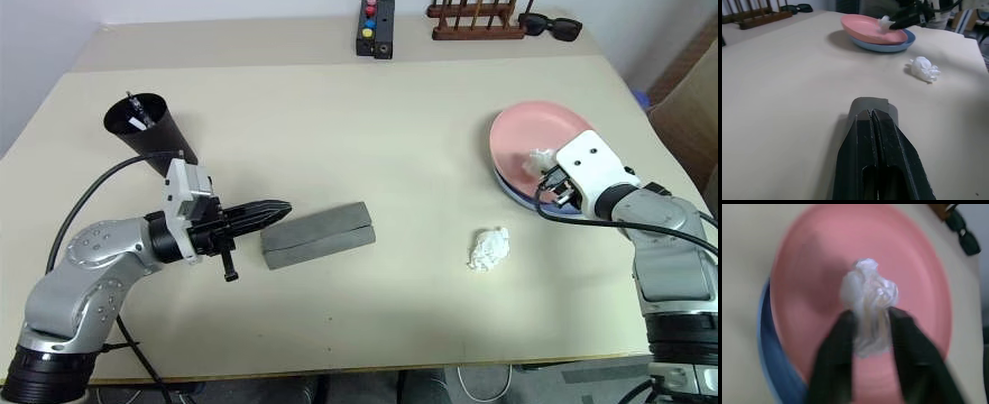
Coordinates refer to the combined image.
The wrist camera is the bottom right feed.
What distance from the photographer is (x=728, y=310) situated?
0.412 ft

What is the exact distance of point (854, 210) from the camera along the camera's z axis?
0.179 meters

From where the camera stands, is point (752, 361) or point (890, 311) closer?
point (890, 311)

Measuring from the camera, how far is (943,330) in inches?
8.05

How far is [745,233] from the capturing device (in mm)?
154

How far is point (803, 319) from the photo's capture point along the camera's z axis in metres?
0.129

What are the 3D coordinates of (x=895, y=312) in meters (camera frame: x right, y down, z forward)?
(0.022, 0.004, 0.086)

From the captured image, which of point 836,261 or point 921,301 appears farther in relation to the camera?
point 921,301

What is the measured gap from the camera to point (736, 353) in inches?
4.69

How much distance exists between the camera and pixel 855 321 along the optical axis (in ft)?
0.307

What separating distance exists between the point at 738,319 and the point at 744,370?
38 mm

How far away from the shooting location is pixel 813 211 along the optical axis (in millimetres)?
164

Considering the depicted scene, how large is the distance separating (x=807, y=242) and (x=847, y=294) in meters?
0.080

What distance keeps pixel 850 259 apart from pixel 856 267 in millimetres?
66

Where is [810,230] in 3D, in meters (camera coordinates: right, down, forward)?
(-0.041, -0.070, 0.156)

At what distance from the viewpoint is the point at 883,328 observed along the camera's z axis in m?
0.098

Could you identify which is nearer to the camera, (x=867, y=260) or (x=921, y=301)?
(x=867, y=260)

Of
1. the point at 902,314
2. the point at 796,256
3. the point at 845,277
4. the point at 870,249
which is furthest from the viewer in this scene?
the point at 870,249

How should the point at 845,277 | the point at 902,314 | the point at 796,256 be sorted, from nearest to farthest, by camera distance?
the point at 902,314
the point at 845,277
the point at 796,256

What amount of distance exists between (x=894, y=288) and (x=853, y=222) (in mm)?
109

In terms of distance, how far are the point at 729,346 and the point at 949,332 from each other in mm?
234

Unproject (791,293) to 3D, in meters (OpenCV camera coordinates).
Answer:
(-0.048, -0.008, 0.129)

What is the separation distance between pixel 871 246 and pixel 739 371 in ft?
0.567
